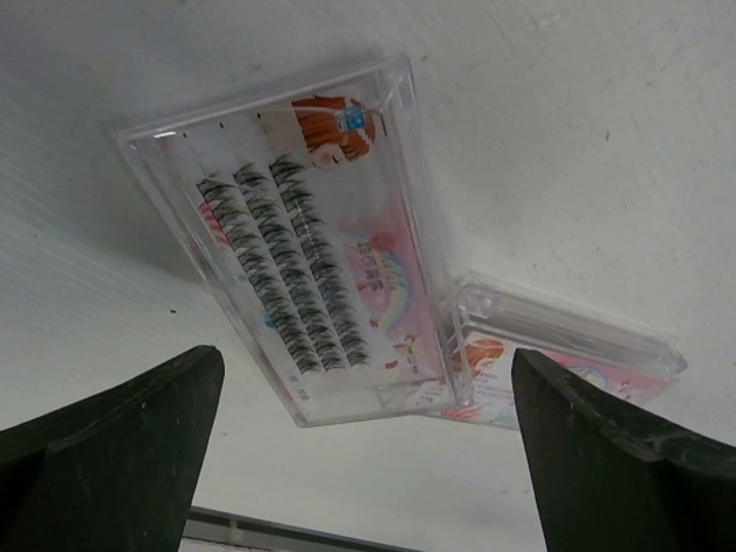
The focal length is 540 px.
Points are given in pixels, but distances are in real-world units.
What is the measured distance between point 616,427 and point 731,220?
12.7 centimetres

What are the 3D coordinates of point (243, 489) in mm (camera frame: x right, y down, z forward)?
(-64, 109, 270)

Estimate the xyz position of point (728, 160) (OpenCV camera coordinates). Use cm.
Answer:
(10.7, -3.4, 15.5)

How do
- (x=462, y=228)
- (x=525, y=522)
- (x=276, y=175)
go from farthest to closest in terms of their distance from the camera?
(x=525, y=522)
(x=462, y=228)
(x=276, y=175)

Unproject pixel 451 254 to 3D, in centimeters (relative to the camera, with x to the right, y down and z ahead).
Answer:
(2.6, -0.7, 16.7)

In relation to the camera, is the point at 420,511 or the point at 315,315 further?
the point at 420,511

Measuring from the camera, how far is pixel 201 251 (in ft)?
0.494

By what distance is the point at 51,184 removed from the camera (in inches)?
5.16

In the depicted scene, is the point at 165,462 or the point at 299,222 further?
the point at 299,222

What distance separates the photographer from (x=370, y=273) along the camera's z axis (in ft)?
0.517

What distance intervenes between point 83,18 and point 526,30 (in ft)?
0.300

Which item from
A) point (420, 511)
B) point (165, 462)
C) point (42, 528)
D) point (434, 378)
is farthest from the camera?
point (420, 511)

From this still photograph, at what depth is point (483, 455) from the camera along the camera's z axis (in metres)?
0.280

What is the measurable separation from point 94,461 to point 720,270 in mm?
207

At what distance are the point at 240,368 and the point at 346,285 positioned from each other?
0.201ft

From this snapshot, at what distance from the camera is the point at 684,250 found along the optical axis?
0.181m

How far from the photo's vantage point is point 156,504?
108 millimetres

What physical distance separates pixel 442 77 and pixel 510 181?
1.53 inches

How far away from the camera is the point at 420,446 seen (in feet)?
0.856

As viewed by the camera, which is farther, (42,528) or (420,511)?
(420,511)

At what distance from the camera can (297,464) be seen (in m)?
0.256

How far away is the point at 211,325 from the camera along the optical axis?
17.6 centimetres

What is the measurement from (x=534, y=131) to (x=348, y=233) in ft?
0.184
